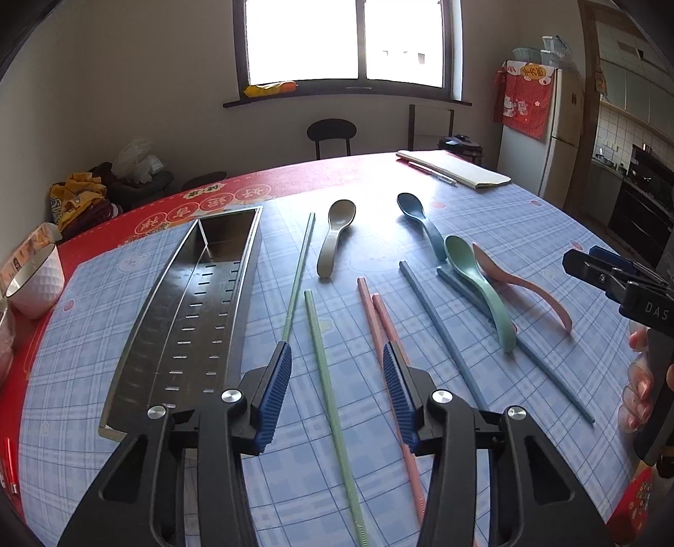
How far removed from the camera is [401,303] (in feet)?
0.759

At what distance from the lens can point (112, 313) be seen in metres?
0.226

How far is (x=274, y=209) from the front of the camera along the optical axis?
399 millimetres

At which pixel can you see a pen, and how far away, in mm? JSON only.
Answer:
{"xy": [436, 174], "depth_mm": 507}

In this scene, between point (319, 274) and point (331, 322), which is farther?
point (319, 274)

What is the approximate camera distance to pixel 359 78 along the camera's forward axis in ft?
3.988

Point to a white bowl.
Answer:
(36, 278)

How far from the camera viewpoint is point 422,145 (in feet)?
4.814

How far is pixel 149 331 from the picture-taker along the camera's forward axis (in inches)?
6.92

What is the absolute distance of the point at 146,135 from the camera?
0.860 meters

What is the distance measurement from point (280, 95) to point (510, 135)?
1.556 metres

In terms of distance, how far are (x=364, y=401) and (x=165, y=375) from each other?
0.532ft

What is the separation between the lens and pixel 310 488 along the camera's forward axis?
0.376 feet

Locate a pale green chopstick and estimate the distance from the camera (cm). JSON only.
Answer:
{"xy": [319, 350], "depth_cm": 19.2}

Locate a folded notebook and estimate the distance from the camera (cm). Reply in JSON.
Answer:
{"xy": [457, 167], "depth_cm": 54.6}

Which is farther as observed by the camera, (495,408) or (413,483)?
(495,408)

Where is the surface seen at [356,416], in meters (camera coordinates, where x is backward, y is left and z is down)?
(-0.153, -0.013, 0.093)

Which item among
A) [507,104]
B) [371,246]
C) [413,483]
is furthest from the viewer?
[507,104]

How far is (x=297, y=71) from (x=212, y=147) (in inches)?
24.30

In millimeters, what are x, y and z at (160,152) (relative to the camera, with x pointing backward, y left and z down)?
(-940, 839, -585)

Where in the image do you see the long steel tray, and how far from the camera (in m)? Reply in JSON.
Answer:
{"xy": [180, 320], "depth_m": 0.220}

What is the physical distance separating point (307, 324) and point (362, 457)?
0.386 feet

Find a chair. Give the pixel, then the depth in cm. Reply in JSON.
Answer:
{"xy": [331, 133], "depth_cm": 117.0}
